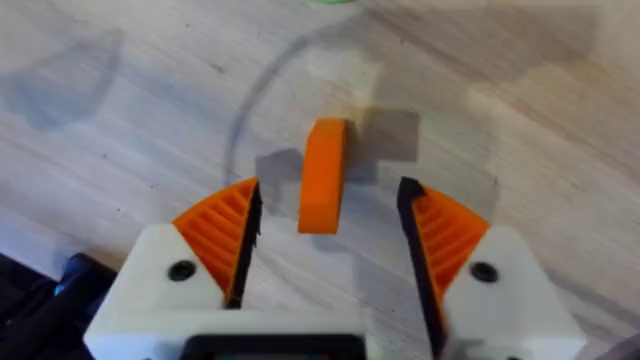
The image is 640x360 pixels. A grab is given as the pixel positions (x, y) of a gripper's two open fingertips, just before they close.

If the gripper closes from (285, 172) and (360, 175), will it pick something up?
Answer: Yes

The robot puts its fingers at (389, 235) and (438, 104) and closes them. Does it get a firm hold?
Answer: No

